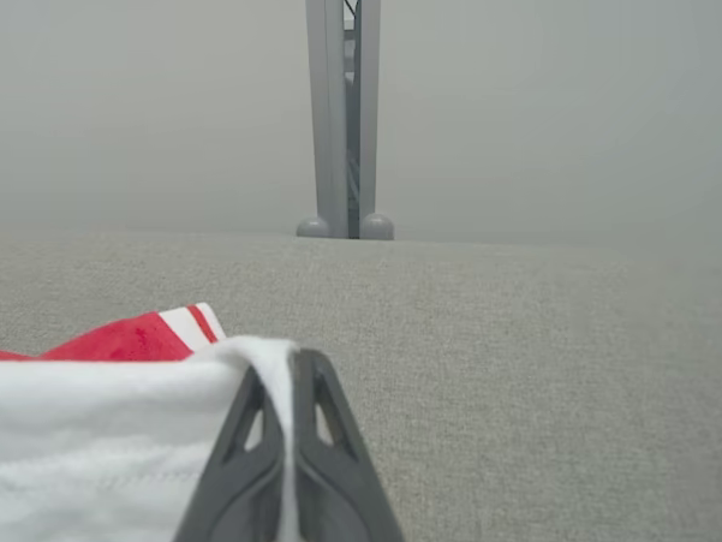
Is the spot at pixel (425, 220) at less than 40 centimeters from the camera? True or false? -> False.
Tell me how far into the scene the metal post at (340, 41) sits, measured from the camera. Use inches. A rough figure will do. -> Approximately 24 inches.
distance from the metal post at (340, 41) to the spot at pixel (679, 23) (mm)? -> Approximately 302 millimeters.
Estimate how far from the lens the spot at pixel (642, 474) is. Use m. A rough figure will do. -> Approximately 0.22 meters.
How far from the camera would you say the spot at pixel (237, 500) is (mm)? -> Approximately 68 millimeters.
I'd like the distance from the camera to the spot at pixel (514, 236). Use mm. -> Approximately 688 millimeters.
